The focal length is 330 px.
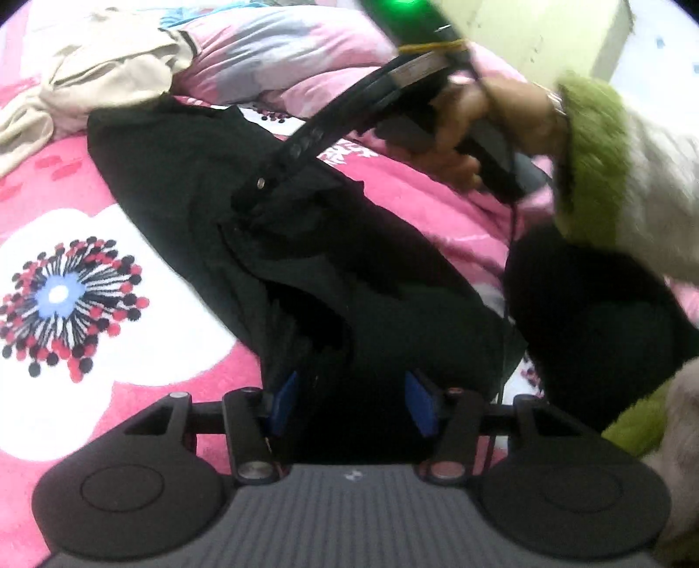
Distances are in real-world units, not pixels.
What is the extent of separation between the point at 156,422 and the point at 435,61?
0.215 m

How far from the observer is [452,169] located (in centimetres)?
21.0

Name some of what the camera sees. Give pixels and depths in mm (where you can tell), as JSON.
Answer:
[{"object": "black garment", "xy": [305, 245]}, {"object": "pink floral bedsheet", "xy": [88, 349], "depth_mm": 141}]

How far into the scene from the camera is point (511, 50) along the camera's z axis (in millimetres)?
1151

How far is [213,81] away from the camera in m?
0.398

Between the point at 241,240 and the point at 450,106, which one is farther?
the point at 241,240

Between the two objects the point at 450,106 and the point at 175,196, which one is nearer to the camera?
the point at 450,106

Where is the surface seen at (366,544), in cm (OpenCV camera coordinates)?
(0.2, 3.9, 4.1)

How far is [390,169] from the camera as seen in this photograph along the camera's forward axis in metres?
0.383

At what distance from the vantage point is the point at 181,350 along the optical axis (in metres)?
0.164

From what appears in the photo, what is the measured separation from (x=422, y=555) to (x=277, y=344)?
0.147 metres

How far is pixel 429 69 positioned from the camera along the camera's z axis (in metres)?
0.152

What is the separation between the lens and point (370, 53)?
0.370m

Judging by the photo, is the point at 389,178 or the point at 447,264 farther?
the point at 389,178

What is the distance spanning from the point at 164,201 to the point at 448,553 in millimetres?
288

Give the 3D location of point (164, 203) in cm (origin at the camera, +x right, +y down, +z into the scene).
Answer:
(-15.9, -8.1, 22.9)

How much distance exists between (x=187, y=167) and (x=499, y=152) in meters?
0.281

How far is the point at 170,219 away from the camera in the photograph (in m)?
0.218
